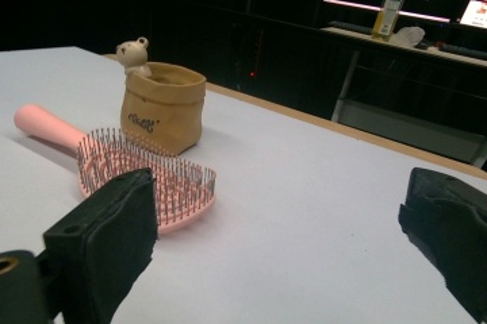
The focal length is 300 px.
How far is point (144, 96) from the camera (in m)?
0.275
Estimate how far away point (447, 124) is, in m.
1.539
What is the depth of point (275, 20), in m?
1.148
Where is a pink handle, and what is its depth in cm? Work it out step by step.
Location: (37, 122)
Edge pixels: (43, 137), (55, 114)
Size in the image = sqrt((55 - 43)**2 + (137 - 114)**2) = 26 px
True size ~ 2.4 cm
Depth = focal length * true size / size in the image = 300 * 2.4 / 26 = 27.7 cm
